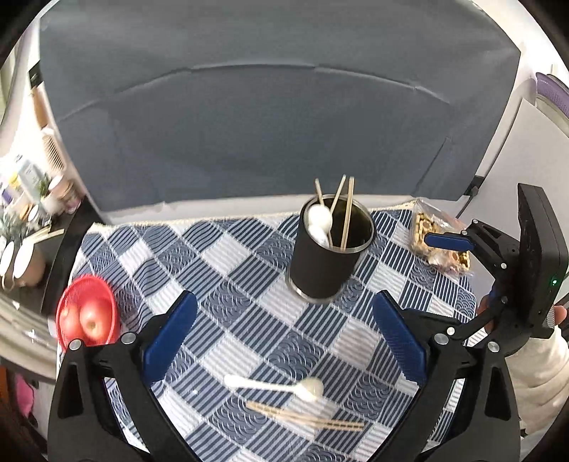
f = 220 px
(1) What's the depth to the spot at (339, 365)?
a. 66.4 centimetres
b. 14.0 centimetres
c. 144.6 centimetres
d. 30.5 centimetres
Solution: d.
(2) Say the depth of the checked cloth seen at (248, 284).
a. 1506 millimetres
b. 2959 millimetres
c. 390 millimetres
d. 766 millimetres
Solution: c.
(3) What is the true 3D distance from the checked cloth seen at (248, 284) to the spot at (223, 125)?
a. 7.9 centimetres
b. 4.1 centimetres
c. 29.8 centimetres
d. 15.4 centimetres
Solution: c.
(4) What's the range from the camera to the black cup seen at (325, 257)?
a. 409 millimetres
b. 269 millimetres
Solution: b.
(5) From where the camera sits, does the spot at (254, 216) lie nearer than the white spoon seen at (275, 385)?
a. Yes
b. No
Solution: b.
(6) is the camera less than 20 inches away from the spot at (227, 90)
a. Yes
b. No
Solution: a.
